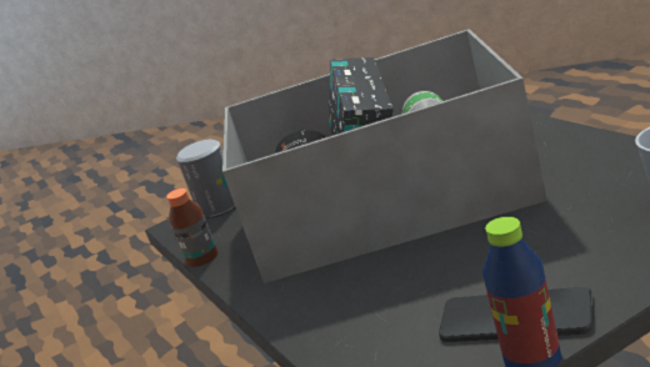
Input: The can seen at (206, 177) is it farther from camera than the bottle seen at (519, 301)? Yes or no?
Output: Yes
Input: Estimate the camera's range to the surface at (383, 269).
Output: It's about 107 cm away.
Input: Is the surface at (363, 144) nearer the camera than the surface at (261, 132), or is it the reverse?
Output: The surface at (363, 144), it seems.
